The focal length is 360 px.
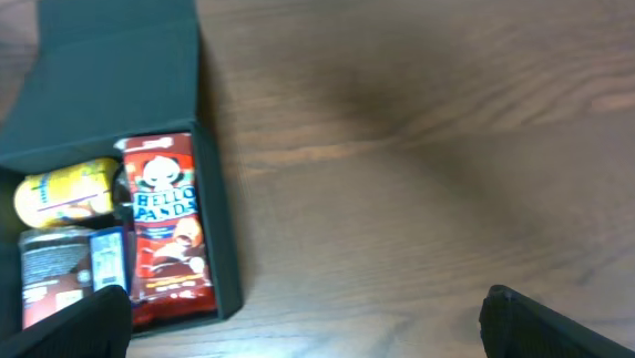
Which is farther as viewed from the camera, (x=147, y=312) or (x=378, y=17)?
(x=378, y=17)

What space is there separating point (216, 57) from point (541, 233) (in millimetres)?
419

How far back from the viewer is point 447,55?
17.11 inches

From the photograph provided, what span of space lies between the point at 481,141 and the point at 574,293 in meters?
0.18

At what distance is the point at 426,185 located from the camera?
401 mm

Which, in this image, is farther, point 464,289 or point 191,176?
point 464,289

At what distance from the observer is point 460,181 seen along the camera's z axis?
40.2 centimetres

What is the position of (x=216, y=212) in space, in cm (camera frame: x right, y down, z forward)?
(-10.1, 3.3, 35.5)

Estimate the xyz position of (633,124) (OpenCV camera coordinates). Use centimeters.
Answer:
(35.6, -6.1, 41.7)

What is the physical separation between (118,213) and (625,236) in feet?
1.72

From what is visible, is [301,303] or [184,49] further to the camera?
[184,49]

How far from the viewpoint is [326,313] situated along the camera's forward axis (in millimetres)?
371

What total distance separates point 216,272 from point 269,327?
3.77 inches

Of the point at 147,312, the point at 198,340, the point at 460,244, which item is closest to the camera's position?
the point at 147,312

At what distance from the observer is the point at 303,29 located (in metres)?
0.44

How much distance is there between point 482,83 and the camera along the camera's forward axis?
0.43 meters

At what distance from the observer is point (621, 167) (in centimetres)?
40.6

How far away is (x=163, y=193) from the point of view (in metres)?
0.33

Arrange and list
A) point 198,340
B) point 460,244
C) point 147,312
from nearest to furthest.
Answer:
1. point 147,312
2. point 198,340
3. point 460,244

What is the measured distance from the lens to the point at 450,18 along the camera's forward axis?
0.45m

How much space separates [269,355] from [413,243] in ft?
0.62

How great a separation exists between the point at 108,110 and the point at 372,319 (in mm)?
339

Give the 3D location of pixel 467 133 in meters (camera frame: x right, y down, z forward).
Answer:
(0.169, -0.052, 0.414)
